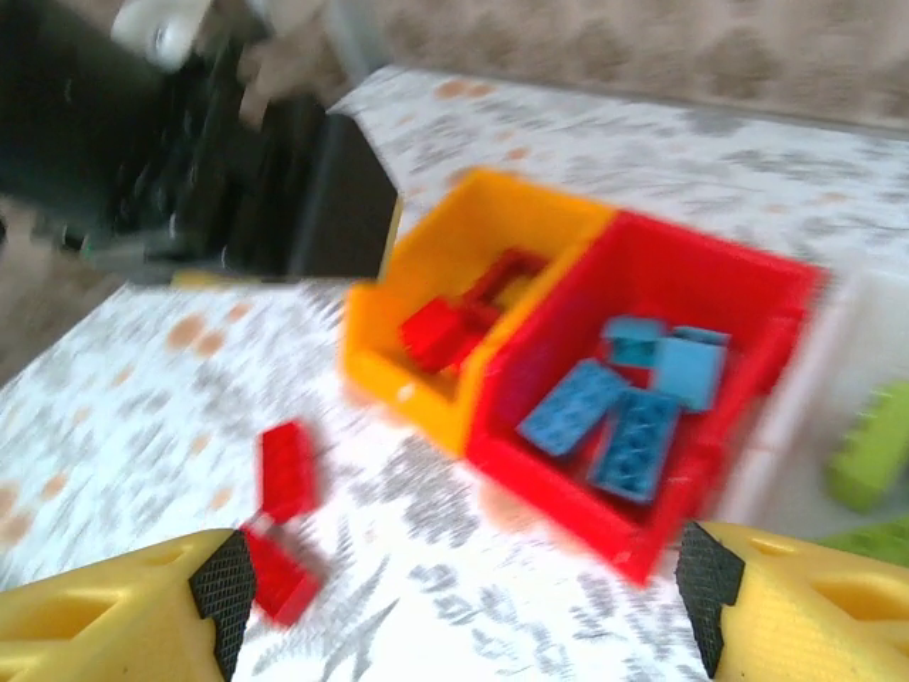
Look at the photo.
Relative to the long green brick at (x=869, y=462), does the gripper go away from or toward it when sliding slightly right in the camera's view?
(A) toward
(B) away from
(A)
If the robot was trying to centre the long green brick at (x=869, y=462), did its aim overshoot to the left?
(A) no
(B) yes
(B)
